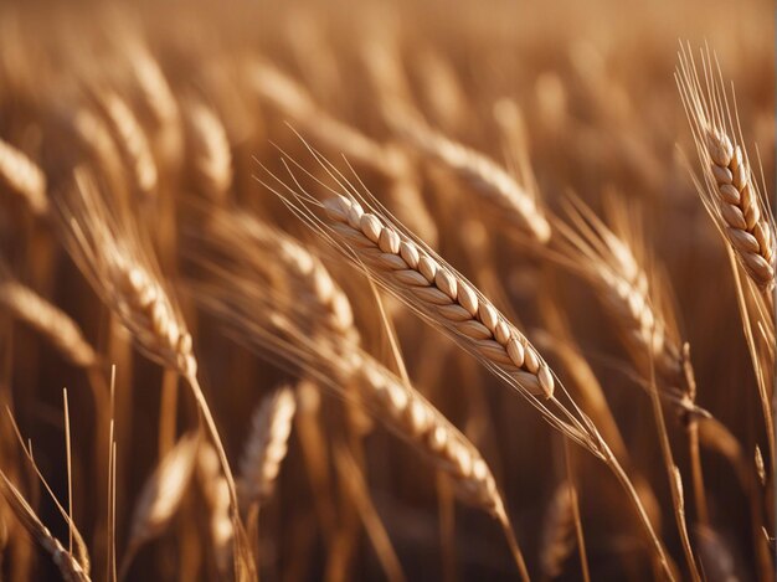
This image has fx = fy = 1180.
Input: Along the viewing direction, how far away is the wheat stalk at <449, 310>?
Output: Roughly 359mm.
Input: Say whether the sunlit wheat ear at <354, 372> is located less than 170mm from the camera that shot this. Yes or no?
Output: No.
Input: Depth to the point at <538, 387>, please.
Output: That's 357mm.
Input: Quick one: depth of the point at <703, 102>?
Output: I'd estimate 387mm.
